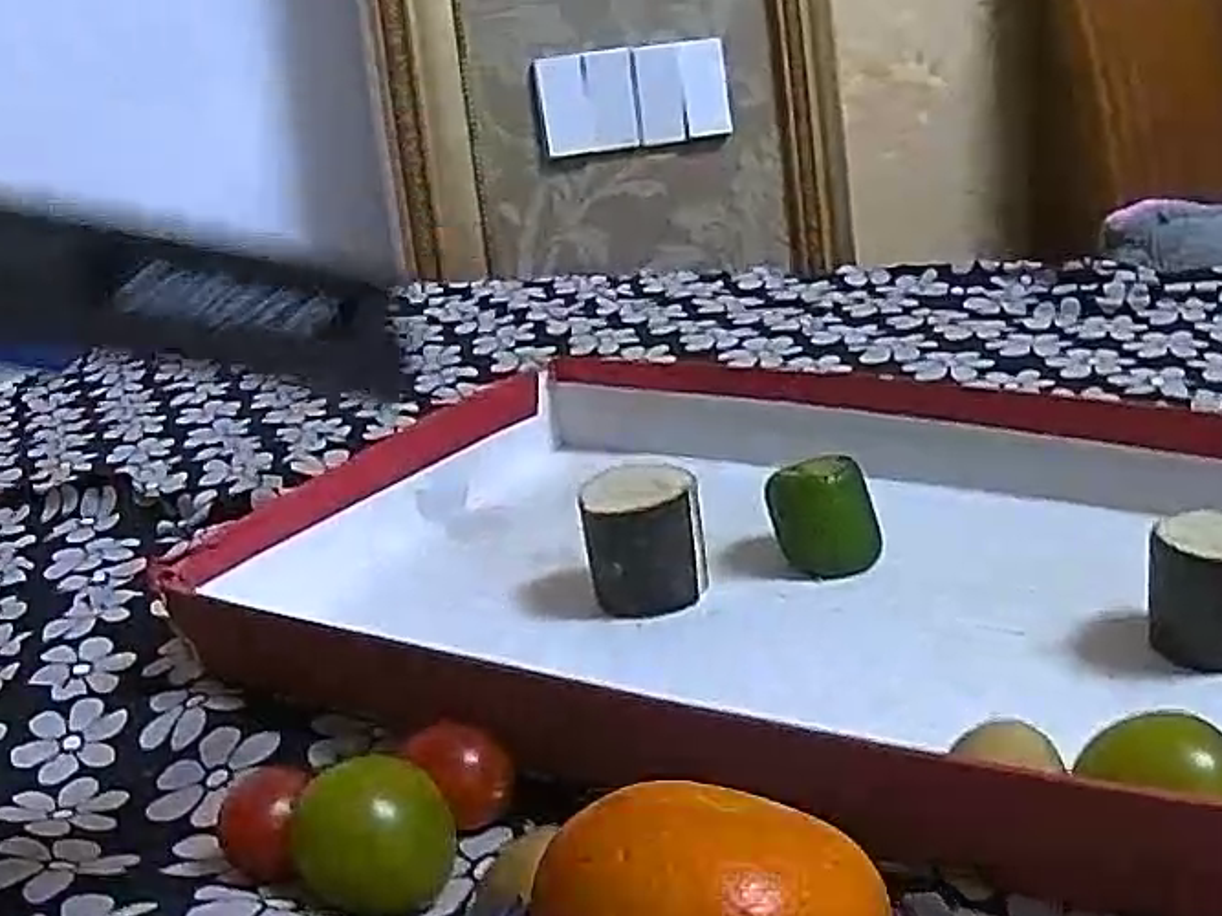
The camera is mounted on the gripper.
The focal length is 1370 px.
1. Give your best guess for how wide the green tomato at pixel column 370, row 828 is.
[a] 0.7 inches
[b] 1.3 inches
[b] 1.3 inches
